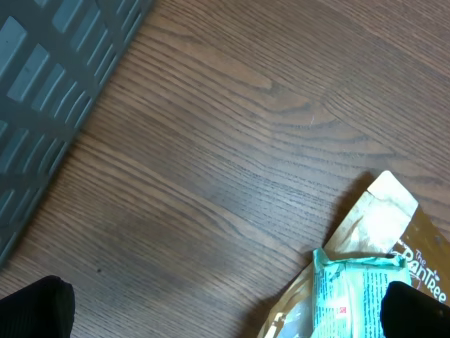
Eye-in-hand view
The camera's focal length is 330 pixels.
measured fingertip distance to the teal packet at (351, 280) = 19 centimetres
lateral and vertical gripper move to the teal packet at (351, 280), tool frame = right by 10 centimetres and down by 11 centimetres
